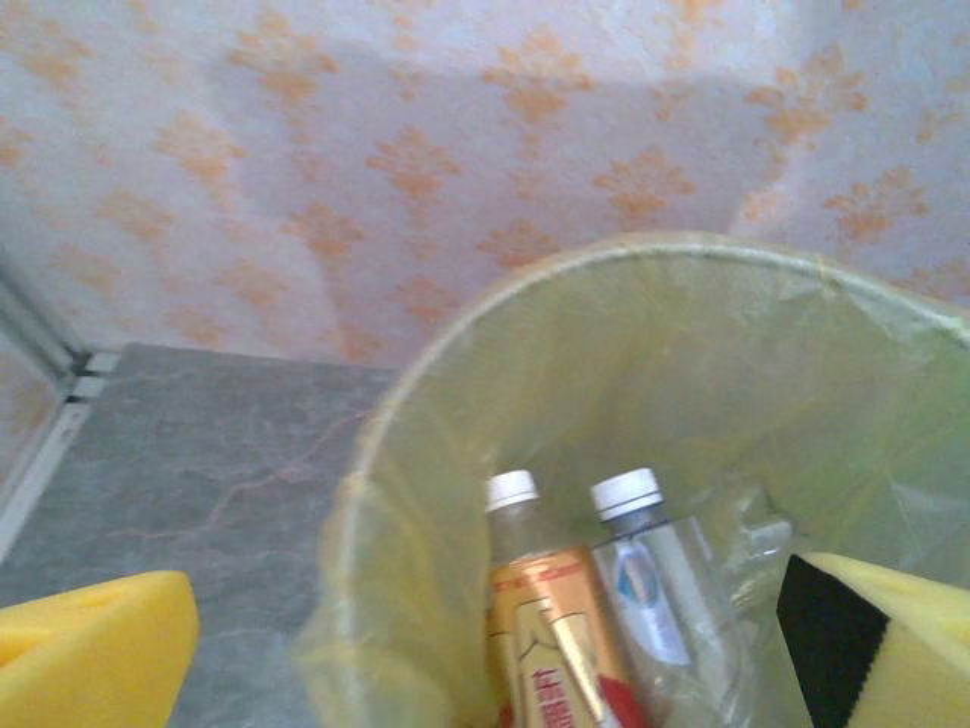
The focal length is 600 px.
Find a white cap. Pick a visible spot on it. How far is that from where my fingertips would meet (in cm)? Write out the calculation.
Where the fingertips would meet: at (485, 586), depth ≈ 9.4 cm
White cap: at (631, 492), depth ≈ 29.8 cm
Forward = object depth − fingertip depth = 29.8 − 9.4 = 20.4 cm
Right of the fingertips ≈ 7.6 cm
Down from the fingertips ≈ 2.9 cm
Straight-line distance = √(forward² + right² + down²) = √(20.4² + 7.6² + 2.9²) = 22.0 cm
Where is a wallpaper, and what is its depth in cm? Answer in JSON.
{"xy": [278, 178], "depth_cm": 39.5}
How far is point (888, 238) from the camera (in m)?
0.377
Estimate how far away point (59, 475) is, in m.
0.488
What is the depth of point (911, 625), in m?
0.067
